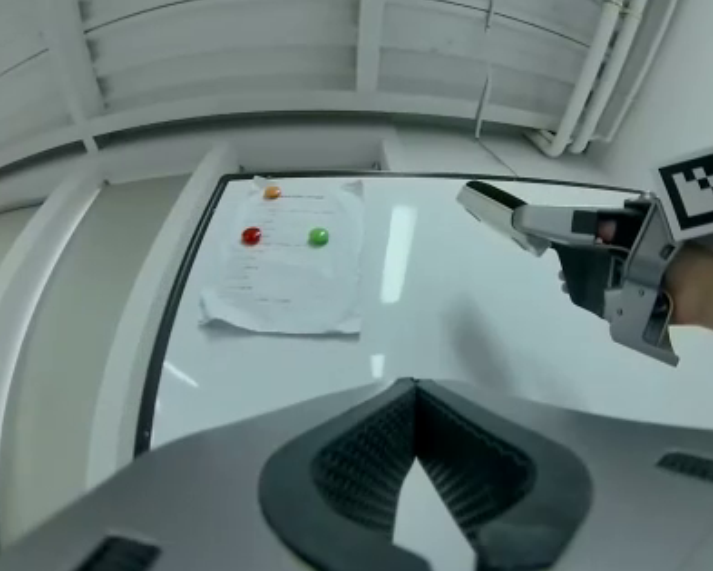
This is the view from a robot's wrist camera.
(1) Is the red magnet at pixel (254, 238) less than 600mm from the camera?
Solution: yes
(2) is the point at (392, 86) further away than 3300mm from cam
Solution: no
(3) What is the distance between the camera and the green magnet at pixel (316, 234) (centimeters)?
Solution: 41.3cm
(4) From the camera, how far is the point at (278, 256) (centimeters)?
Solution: 40.0cm
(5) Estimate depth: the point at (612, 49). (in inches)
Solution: 30.0in
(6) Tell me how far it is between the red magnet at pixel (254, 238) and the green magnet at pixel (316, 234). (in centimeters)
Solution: 9.5cm
